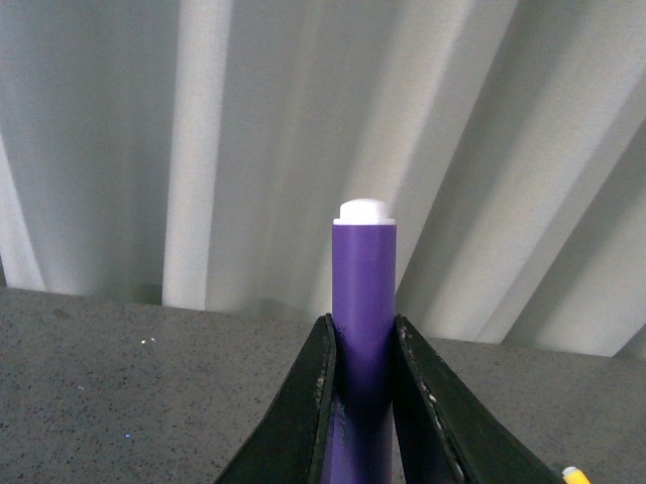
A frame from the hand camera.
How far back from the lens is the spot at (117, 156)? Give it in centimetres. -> 35.1 centimetres.
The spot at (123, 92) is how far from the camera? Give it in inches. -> 12.9 inches.
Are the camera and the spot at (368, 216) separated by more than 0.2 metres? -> No.
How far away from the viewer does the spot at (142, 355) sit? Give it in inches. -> 13.7 inches.
